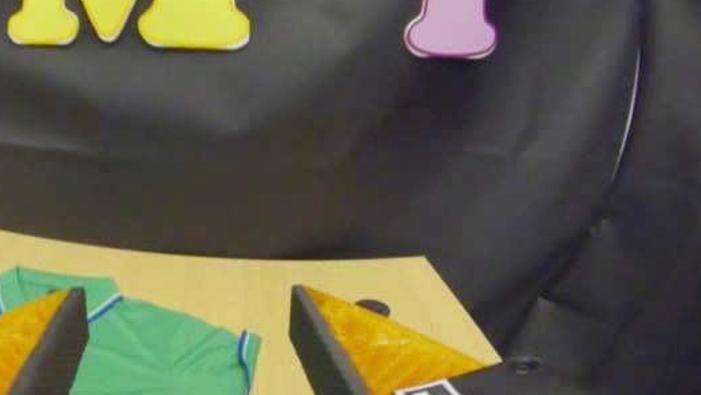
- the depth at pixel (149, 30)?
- 467 mm from the camera.
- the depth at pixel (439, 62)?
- 595 mm from the camera.
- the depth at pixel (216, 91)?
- 527 mm from the camera.
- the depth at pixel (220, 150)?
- 567 mm from the camera.
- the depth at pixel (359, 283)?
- 656 mm from the camera.
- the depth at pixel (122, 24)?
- 454 mm from the camera.
